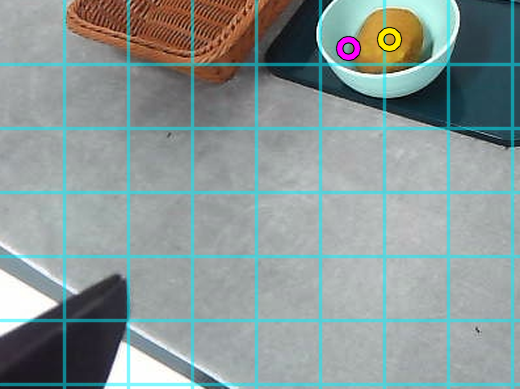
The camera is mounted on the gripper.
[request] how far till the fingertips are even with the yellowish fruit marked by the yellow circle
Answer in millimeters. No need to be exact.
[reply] 389 millimetres
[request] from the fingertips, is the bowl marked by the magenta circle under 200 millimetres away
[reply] No
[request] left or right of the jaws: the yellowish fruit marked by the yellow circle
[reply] Right
